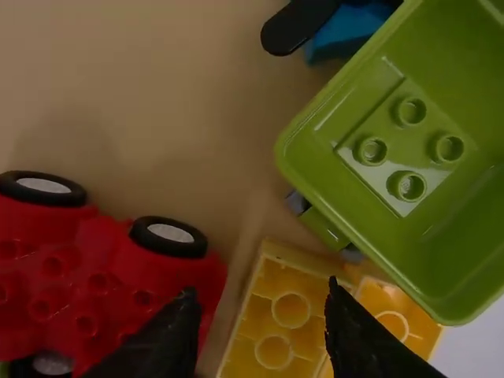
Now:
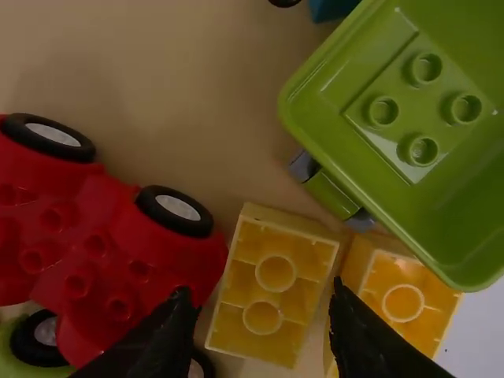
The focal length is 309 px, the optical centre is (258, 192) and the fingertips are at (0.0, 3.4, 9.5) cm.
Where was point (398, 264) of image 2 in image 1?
[385, 292]
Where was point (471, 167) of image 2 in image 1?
[456, 202]
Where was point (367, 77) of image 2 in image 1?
[358, 118]
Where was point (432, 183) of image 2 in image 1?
[419, 217]
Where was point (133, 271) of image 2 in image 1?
[136, 302]
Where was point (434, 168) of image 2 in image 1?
[421, 203]
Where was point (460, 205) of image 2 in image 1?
[446, 239]
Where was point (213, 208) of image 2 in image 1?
[208, 232]
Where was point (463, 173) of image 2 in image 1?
[448, 208]
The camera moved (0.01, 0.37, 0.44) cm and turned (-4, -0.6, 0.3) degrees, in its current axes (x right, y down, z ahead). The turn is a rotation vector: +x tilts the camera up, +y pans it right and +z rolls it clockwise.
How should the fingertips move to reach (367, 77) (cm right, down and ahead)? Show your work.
In image 1: (358, 118)
Lens distortion: small
Corrected for the turn = (358, 118) rotated by (4, 0.6, -0.3) degrees = (363, 94)
Disparity in y = 94 - 77 = 17 px
Pixels from centre = 94 - 192 = -98 px
Depth = (focal length * move down - pixels from centre * move ahead) / disparity = (309 * 0.37 - (-98) * 0.44) / 17 = (114.33 - (-43.12)) / 17 = 157.45 / 17 = 9.3 cm
Right of the camera = (x - centre x) * depth / focal length = (367 - 258) * 9.3 / 309 = 3.3 cm
Down from the camera = (y - centre y) * depth / focal length = (77 - 192) * 9.3 / 309 = -3.5 cm
From the fingertips = (right, down, depth) - fingertips = (3.3, -3.5, 9.3) - (0.0, 3.4, 9.5) = (3.3, -6.9, -0.2) cm
If I closed now, would that point be between the fingertips? no
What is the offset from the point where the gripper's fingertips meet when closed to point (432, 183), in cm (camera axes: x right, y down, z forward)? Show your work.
In image 1: (419, 217)
Lens distortion: small
Corrected for the turn = (419, 217) rotated by (4, 0.6, -0.3) degrees = (423, 195)
Disparity in y = 195 - 183 = 12 px
Pixels from centre = 195 - 192 = 3 px
Depth = (focal length * move down - pixels from centre * move ahead) / disparity = (309 * 0.37 - 3 * 0.44) / 12 = (114.33 - 1.32) / 12 = 113.01 / 12 = 9.4 cm
Right of the camera = (x - centre x) * depth / focal length = (432 - 258) * 9.4 / 309 = 5.3 cm
Down from the camera = (y - centre y) * depth / focal length = (183 - 192) * 9.4 / 309 = -0.3 cm
From the fingertips = (right, down, depth) - fingertips = (5.3, -0.3, 9.4) - (0.0, 3.4, 9.5) = (5.3, -3.7, -0.1) cm
If I closed now, would that point be between the fingertips? no
